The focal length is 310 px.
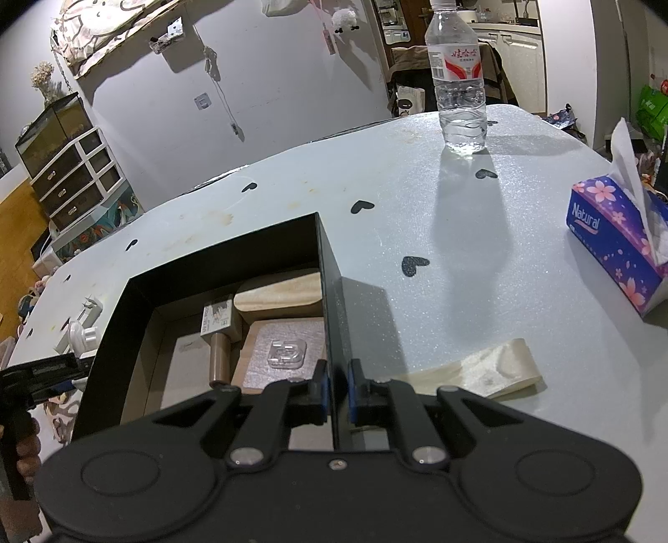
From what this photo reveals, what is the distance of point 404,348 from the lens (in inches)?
8.16

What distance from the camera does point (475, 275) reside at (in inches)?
9.16

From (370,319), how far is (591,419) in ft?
0.574

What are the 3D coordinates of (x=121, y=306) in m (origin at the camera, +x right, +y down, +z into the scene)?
(-0.195, 0.015, 0.226)

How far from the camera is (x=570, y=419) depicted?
0.450 feet

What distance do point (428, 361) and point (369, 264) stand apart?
108mm

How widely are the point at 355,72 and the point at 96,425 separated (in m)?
1.175

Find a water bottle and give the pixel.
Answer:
(459, 84)

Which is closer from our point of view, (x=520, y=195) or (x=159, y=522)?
(x=159, y=522)

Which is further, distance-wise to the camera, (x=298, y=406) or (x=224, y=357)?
(x=224, y=357)

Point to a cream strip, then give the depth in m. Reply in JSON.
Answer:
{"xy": [480, 372], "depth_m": 0.171}

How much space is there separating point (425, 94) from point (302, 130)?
47.0 centimetres

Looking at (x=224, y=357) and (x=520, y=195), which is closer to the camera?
(x=224, y=357)

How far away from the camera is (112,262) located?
1.507 feet

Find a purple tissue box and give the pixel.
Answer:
(614, 247)

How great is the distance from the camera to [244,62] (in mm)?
832

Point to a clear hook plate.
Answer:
(288, 353)

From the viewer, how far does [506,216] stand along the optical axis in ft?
0.875

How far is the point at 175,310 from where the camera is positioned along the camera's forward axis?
27.7cm

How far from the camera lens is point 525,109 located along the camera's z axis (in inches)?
59.18

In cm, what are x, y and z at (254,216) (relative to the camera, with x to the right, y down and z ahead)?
(-11.2, -9.6, 39.0)
